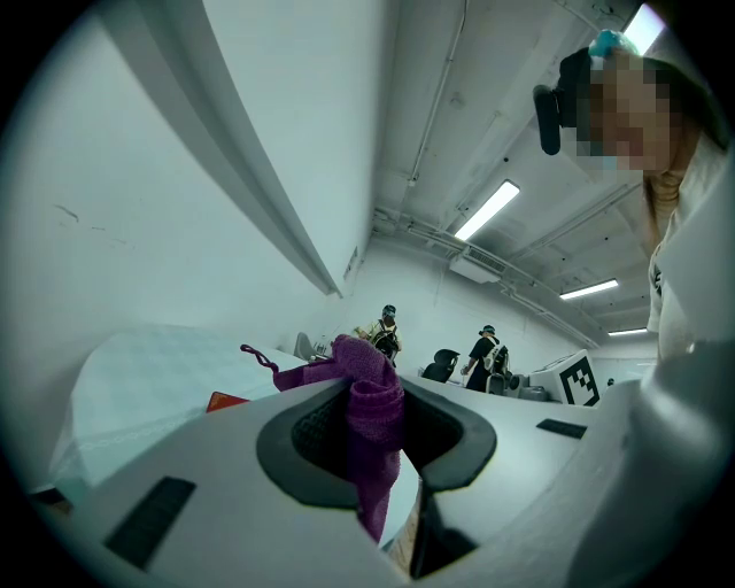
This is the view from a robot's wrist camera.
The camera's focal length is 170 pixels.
Find any cloth. Give the pixel, then the depth in m.
column 370, row 414, 0.07 meters
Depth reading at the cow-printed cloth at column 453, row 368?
No cow-printed cloth in view, so I can't say.
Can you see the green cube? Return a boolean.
false
